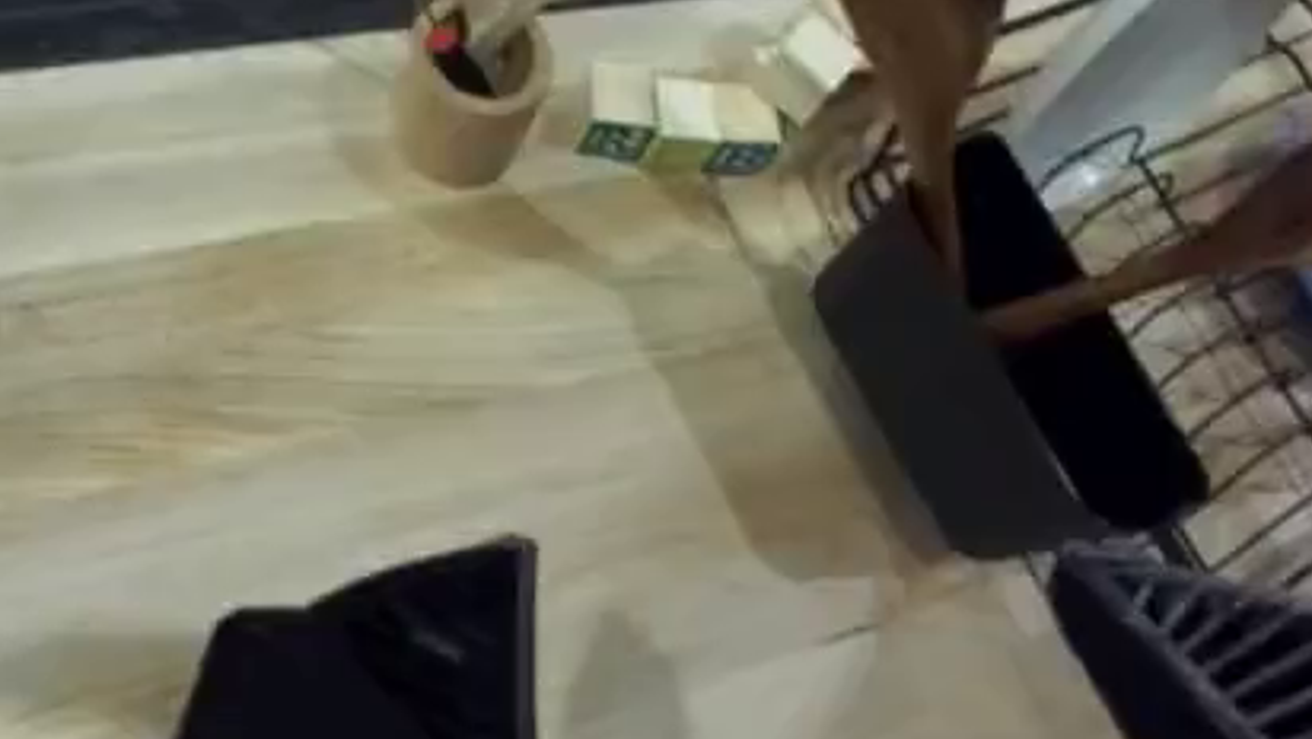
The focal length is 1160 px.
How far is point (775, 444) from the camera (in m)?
0.523
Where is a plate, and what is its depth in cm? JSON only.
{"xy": [1173, 33], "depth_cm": 52.5}
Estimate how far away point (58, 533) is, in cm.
43.1
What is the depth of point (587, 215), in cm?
52.9
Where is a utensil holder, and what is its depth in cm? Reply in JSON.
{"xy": [1039, 444], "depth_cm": 40.9}
